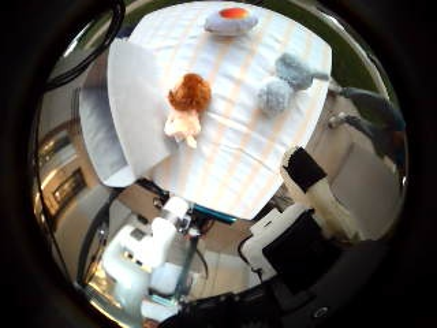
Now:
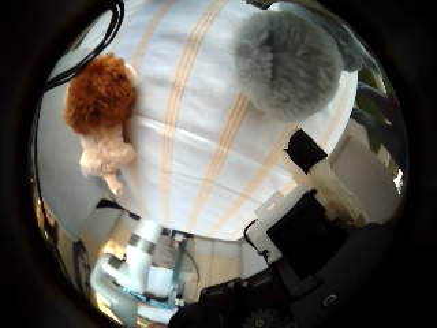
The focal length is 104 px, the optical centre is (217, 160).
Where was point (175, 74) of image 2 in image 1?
[230, 95]
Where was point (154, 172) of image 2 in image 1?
[208, 145]
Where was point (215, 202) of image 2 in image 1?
[241, 168]
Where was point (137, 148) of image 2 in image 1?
[202, 129]
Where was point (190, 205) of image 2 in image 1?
[224, 172]
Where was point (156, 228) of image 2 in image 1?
[184, 207]
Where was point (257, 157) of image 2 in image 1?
[265, 135]
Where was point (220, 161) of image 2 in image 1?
[247, 137]
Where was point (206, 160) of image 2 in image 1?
[241, 136]
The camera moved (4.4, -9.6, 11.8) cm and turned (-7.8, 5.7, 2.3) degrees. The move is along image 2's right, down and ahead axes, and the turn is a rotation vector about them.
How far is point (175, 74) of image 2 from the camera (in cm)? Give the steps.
Match in image 1: (230, 95)
Lens distortion: too large to triangulate
Depth by eye ≈ 7.8 cm
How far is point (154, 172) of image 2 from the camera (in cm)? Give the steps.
Match in image 1: (208, 145)
Lens distortion: too large to triangulate
Depth by eye ≈ 14.8 cm
